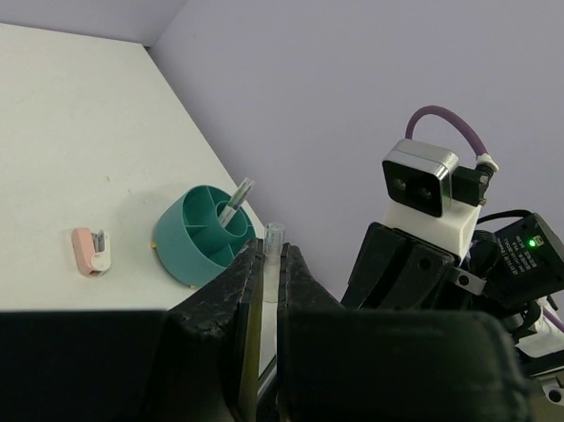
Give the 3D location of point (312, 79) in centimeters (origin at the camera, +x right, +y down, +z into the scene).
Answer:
(6.1, -26.6, 75.0)

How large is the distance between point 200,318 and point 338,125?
28.28 inches

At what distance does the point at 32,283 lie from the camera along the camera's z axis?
1.422 feet

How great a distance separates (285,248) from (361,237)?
0.685 meters

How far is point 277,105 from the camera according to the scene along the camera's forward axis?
0.794m

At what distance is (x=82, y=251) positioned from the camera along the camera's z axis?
47.6 cm

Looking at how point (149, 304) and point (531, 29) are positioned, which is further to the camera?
point (531, 29)

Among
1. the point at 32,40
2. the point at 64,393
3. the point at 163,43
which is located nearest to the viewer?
the point at 64,393

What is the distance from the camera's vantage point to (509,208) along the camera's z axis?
0.661 m

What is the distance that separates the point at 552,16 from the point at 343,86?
1.126 feet

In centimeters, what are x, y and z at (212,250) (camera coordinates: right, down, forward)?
(-10.7, 6.1, 58.1)

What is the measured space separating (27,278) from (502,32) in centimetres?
76.7

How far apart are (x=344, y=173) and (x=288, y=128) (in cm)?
15.4

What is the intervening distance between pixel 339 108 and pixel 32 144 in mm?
525

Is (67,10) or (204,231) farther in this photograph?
(67,10)

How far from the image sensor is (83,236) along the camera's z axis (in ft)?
1.595

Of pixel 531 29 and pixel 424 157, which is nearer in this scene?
pixel 424 157

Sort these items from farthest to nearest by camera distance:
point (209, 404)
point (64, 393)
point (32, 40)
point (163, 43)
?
1. point (163, 43)
2. point (32, 40)
3. point (209, 404)
4. point (64, 393)

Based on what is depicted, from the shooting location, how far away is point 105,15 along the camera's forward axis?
2.320 ft

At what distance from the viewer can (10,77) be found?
1.801ft

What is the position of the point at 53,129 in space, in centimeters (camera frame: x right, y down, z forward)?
(-34.2, -12.2, 55.9)

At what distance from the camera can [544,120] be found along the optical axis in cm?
59.9

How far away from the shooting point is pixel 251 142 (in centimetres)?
84.2
